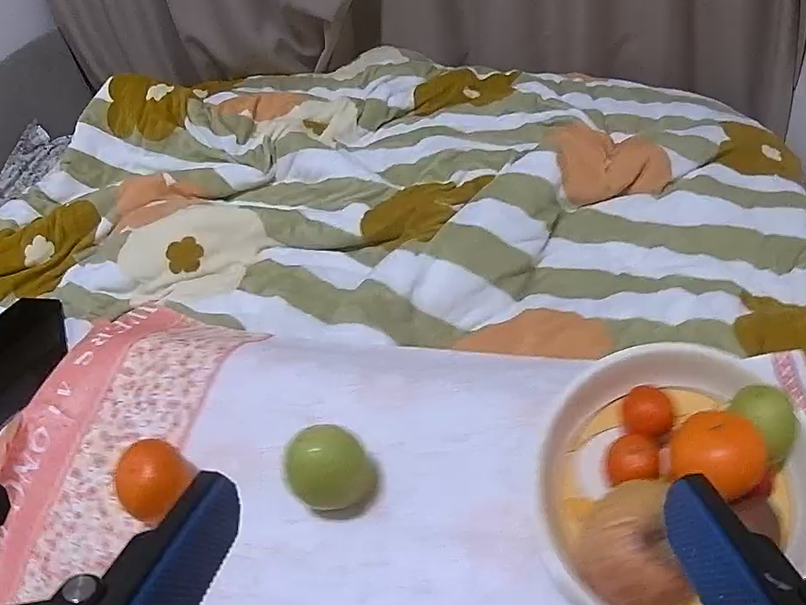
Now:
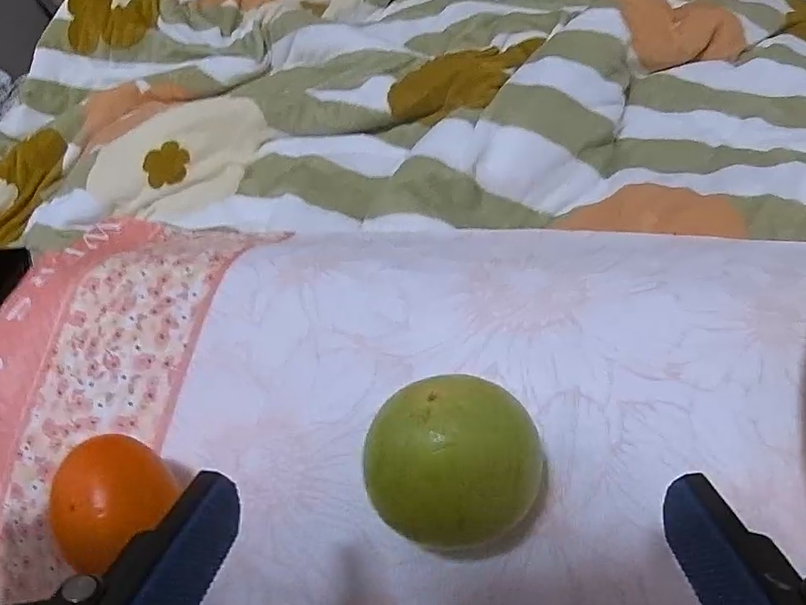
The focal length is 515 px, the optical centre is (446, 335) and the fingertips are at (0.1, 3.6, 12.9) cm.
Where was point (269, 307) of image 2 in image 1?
[251, 381]
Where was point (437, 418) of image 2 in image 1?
[315, 440]
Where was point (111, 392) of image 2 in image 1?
[150, 419]
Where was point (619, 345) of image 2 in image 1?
[429, 421]
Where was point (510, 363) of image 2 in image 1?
[371, 426]
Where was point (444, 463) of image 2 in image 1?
[315, 460]
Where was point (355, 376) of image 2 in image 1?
[291, 424]
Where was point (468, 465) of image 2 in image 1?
[325, 462]
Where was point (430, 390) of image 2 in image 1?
[315, 429]
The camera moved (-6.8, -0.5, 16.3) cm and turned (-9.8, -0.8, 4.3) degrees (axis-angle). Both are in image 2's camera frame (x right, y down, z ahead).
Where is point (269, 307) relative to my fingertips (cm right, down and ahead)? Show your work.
Match in image 1: (251, 381)
Lens distortion: small
Corrected for the turn = (251, 381) rotated by (9.8, 0.8, -4.3) degrees = (260, 307)
Shift in x = 260 − 269 = -9 px, too small to triangulate
Depth ≈ 22.2 cm
Right of the camera ≈ -8.0 cm
Down from the camera ≈ -1.3 cm
Offset = (right, down, depth) − fingertips = (-8.0, -1.3, 22.2) − (0.1, 3.6, 12.9) = (-8.1, -4.9, 9.3) cm
Would closing now pinch that exact spot? no
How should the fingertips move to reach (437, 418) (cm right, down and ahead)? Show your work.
Match in image 1: (315, 440)
Lens distortion: too large to triangulate
Depth ≈ 13.4 cm
Right of the camera = (x − centre x) × depth ÷ focal length = (437 − 446) × 13.4 ÷ 515 = -0.2 cm
Down from the camera = (y − centre y) × depth ÷ focal length = (418 − 335) × 13.4 ÷ 515 = 2.2 cm
Offset = (right, down, depth) − fingertips = (-0.2, 2.2, 13.4) − (0.1, 3.6, 12.9) = (-0.3, -1.4, 0.5) cm
Would closing now pinch that exact spot? maybe
